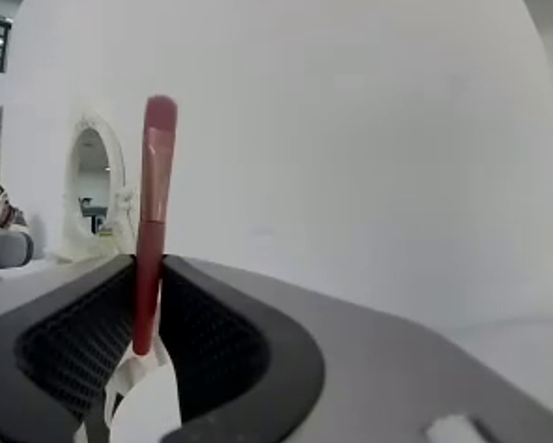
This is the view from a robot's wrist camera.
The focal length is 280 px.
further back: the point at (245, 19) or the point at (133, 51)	the point at (133, 51)
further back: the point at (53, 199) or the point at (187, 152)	the point at (53, 199)
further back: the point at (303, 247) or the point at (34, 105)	the point at (34, 105)
